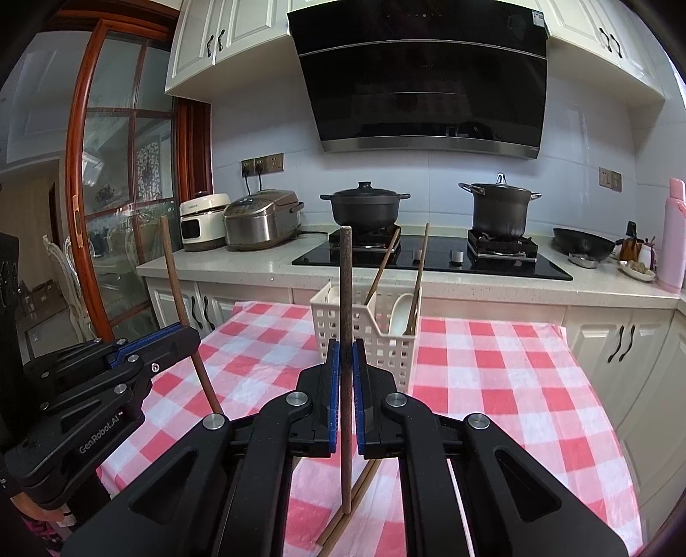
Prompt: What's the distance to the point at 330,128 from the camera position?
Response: 92.6 cm

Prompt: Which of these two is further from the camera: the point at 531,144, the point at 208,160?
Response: the point at 208,160

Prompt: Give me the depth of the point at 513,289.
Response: 50.8 cm

